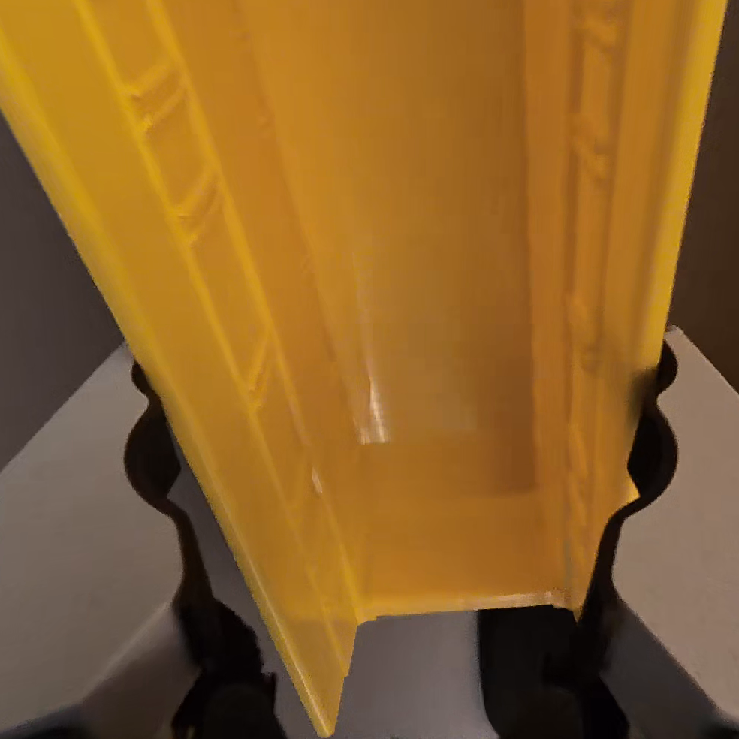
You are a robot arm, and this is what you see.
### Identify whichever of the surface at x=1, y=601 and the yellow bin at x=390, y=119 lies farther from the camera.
It's the yellow bin at x=390, y=119.

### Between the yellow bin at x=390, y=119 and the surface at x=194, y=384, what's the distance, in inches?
Around 4.1 inches, point to point.

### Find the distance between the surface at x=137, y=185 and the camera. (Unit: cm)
Close to 11.0 centimetres.

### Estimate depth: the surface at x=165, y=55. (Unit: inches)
4.8 inches.

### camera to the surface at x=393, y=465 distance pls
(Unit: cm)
I'd estimate 24.8 centimetres.

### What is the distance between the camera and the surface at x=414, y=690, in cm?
Roughly 37.9 centimetres.

